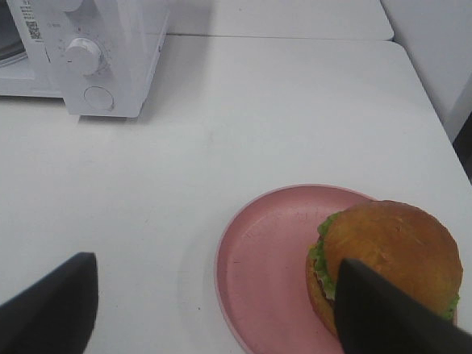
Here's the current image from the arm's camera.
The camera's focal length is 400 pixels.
Operator: What is the remaining forward travel for the fingers to reach the pink plate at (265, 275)?
Robot: about 22.0 cm
Operator: Distance from the jaw tips to the burger along the approach axis?
Robot: about 15.0 cm
Operator: Side of the pink plate with respect to the end effector: left or right?
Robot: right
Operator: how much left or right till im lined up with the burger
Robot: 12.5 cm to the right
